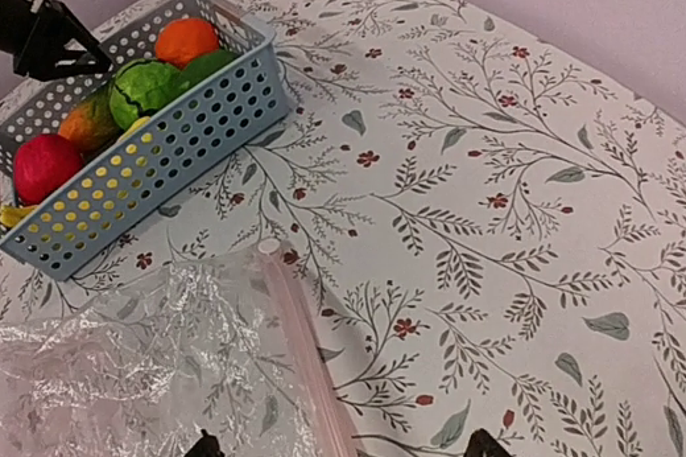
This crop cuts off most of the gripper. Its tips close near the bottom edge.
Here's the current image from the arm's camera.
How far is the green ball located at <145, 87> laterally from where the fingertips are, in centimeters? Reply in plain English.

The sideways correction needed to align the end effector with the green ball located at <145, 87> is 17.1 cm to the left.

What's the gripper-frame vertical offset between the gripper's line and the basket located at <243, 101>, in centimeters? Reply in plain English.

The vertical component of the basket's offset from the gripper axis, in the wrist image, is 2.7 cm up.

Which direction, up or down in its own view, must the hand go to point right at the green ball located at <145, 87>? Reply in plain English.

To point right at the green ball located at <145, 87>, the image-frame shift for the gripper is up.

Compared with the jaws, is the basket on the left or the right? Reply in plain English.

For alignment with the basket, the direction of travel is left.

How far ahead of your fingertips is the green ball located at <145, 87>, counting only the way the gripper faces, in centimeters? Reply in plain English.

Along the tool axis, the green ball located at <145, 87> sits beyond the tool tip by 32.1 cm.

